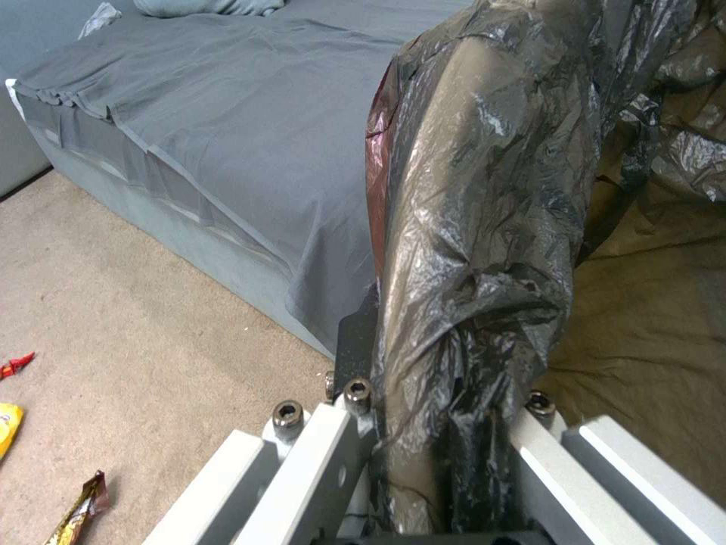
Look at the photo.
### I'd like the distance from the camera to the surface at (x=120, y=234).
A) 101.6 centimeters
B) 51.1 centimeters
A)

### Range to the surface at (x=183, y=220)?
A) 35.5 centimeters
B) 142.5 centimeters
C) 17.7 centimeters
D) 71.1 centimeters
D)

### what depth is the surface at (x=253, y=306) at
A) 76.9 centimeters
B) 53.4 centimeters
A)

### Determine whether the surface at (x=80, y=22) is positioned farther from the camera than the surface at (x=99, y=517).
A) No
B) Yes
B)

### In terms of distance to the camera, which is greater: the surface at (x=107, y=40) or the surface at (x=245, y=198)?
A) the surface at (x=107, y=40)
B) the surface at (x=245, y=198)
A)

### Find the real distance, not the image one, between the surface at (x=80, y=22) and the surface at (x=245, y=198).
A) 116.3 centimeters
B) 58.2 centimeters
A)

